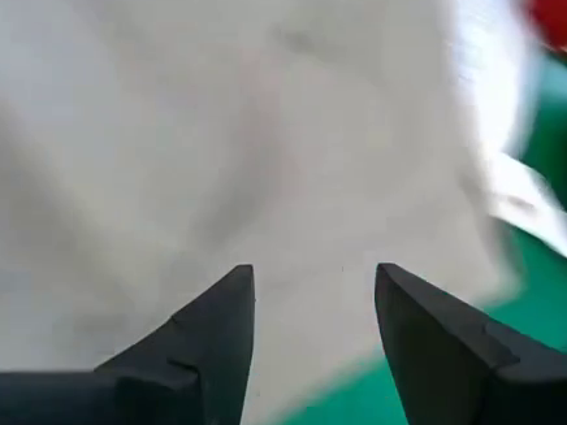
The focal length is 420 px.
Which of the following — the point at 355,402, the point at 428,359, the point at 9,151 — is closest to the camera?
the point at 428,359

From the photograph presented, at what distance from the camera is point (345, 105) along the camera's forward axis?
8.57 inches

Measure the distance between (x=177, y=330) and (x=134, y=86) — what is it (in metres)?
0.143

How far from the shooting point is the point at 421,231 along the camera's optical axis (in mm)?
241

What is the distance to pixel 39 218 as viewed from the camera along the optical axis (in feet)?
0.561

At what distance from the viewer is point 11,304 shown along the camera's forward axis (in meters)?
0.169

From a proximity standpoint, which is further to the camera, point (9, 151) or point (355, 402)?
point (355, 402)

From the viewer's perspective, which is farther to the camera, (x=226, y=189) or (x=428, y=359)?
(x=226, y=189)

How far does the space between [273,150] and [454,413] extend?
15.2 cm

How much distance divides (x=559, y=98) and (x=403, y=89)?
131mm

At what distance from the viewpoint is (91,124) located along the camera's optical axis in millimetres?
176

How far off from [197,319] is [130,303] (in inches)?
5.03

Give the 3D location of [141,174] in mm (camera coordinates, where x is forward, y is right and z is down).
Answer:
(184, -63, -17)

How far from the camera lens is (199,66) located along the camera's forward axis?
0.623 ft

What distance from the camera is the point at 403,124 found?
0.231m

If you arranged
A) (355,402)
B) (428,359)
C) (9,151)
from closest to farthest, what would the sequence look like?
(428,359), (9,151), (355,402)

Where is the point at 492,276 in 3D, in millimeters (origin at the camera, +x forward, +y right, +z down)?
(264, 131, 40)

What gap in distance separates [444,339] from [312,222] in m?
0.144

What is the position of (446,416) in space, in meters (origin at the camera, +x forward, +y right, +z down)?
(0.075, 0.029, 0.037)

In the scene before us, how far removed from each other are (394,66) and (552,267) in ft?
0.593

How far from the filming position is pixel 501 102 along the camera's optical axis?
25.2 centimetres

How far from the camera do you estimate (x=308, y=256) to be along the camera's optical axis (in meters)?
0.217
